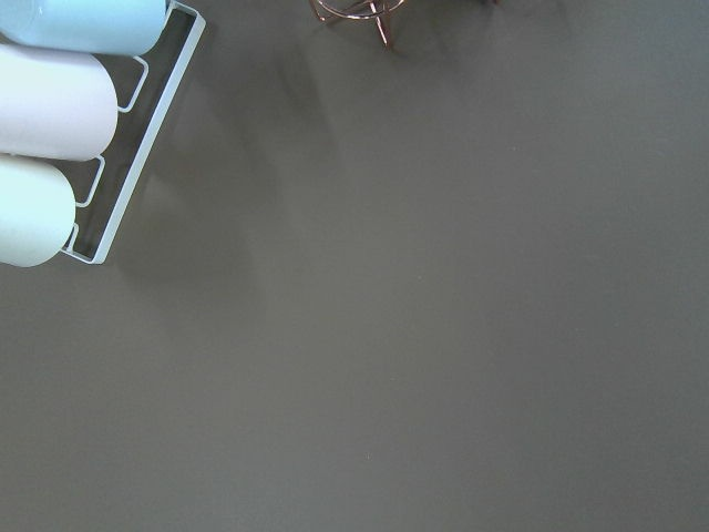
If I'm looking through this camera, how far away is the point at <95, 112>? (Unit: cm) about 33.6 cm
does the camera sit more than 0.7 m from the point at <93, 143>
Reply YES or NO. NO
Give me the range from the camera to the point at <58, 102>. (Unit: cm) about 32.0 cm
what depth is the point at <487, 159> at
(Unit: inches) about 15.9 in
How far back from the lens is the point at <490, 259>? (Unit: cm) about 40.1 cm
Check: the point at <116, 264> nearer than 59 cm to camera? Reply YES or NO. YES
